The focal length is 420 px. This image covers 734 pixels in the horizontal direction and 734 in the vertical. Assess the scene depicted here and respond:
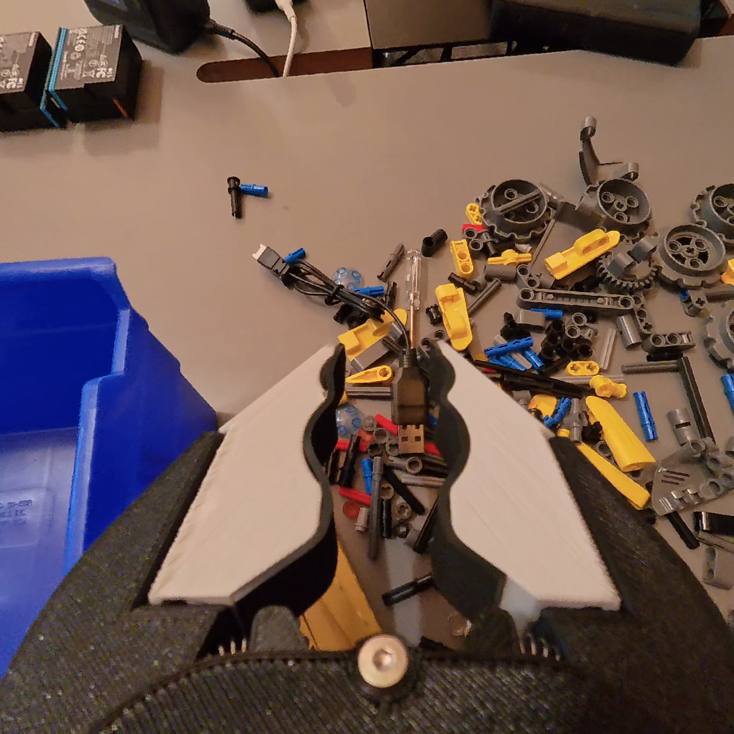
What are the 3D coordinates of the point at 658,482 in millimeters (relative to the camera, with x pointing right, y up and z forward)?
(131, -52, 178)

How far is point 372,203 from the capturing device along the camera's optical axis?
0.833ft

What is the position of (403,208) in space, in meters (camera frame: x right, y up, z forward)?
(0.022, 0.091, 0.251)

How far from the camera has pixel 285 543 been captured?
2.74 inches

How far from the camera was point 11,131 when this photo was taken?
0.288 metres

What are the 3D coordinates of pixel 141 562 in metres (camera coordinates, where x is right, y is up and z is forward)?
(-0.036, -0.032, 0.068)

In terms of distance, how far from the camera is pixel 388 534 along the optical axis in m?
0.178

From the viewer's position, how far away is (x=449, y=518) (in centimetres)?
7.3

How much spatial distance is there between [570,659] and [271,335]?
0.643 feet

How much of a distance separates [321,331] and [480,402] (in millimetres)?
133

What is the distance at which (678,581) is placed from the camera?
60mm

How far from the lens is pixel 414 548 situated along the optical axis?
169 mm

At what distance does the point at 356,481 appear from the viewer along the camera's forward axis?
0.193 m

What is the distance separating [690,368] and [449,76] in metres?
0.237

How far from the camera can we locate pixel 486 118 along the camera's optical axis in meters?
0.275

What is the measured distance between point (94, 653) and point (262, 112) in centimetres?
30.6

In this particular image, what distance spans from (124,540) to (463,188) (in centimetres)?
24.7

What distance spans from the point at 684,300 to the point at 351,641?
231 millimetres
